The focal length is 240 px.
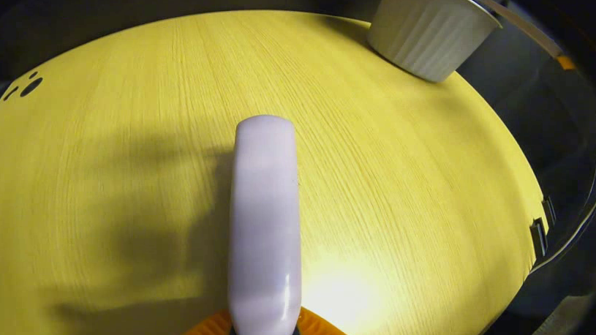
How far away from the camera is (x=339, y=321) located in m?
0.13

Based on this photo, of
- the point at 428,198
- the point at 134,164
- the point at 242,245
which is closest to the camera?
the point at 242,245

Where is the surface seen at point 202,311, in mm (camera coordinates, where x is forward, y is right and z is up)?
(115, -60, -106)

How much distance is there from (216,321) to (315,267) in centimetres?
8.3

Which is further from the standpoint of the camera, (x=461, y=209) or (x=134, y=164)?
(x=461, y=209)

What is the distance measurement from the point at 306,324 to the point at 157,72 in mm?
280

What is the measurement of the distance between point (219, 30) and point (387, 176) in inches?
11.58

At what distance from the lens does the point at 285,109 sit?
0.21m

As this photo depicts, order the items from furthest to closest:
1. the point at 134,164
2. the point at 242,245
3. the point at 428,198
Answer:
the point at 428,198, the point at 134,164, the point at 242,245

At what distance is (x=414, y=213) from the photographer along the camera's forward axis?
19.4 centimetres

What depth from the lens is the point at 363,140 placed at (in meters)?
0.22

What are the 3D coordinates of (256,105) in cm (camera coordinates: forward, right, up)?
(20.1, -3.5, 6.4)

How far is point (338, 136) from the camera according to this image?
0.687 ft

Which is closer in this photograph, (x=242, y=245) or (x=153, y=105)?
(x=242, y=245)

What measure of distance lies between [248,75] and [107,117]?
0.476 feet

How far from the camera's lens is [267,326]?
0.07 metres

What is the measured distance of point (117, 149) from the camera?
5.95 inches

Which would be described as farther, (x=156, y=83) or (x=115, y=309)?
(x=156, y=83)

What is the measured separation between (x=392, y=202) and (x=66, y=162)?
296 millimetres

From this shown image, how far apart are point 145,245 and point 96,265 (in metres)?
0.05

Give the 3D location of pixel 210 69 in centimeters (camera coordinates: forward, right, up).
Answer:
(21.4, -8.5, 12.1)

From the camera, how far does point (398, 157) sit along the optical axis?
218mm

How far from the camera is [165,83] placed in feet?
0.63
